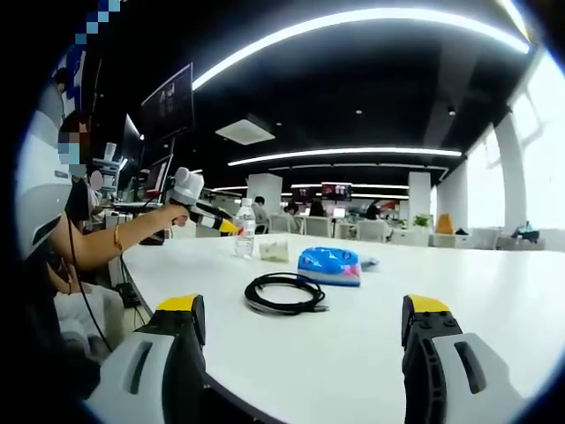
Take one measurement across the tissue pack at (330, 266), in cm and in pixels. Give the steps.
True size ≈ 13.8 cm
Edge pixels: (297, 264), (361, 268)
Size in pixels = √((361 - 297)² + (268 - 264)²) = 64 px
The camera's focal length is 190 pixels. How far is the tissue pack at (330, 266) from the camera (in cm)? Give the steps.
Distance = focal length × true size / size in pixels = 190 × 13.8 / 64 = 41.0 cm
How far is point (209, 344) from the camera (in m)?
0.14
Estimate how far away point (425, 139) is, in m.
3.11
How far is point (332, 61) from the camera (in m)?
1.77
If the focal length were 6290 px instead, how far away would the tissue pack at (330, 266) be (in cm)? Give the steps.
Distance = focal length × true size / size in pixels = 6290 × 13.8 / 64 = 1356.3 cm
